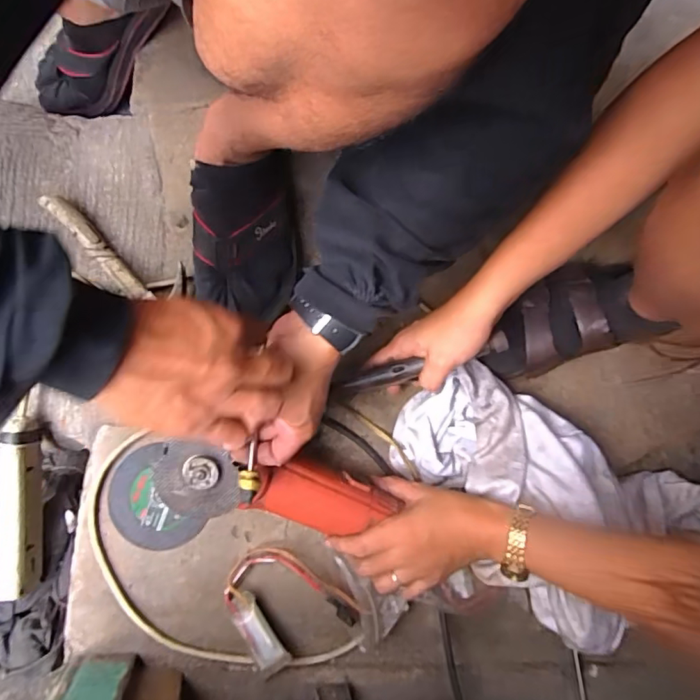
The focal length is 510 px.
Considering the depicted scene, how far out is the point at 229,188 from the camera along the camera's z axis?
0.501m

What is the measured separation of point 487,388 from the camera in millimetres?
573

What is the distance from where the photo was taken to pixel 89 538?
1.563 feet

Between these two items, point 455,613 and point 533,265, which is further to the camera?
point 455,613

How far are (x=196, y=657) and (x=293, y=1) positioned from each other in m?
0.546

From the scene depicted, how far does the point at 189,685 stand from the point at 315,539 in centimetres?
17.9

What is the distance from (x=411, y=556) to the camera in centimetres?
49.0

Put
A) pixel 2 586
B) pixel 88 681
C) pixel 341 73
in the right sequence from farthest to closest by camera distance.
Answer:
1. pixel 2 586
2. pixel 88 681
3. pixel 341 73

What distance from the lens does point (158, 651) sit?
486 millimetres

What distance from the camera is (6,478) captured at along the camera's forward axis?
18.43 inches

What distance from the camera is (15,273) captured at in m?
0.218

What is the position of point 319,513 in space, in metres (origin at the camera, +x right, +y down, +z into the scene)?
(-0.033, 0.155, 0.489)

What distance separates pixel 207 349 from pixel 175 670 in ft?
1.209

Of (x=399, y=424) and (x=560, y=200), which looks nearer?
(x=560, y=200)

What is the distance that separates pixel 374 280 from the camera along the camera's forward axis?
0.363 m

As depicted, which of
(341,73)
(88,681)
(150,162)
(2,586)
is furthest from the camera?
(150,162)

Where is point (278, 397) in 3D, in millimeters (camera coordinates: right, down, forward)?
(-51, 32, 341)

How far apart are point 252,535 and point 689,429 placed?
1.752 feet

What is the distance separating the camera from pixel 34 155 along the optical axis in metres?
0.549

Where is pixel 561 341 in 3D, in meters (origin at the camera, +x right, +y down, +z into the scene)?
(0.219, -0.011, 0.588)

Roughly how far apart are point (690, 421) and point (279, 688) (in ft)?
1.840

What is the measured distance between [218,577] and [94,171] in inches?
18.45

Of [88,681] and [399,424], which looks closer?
[88,681]
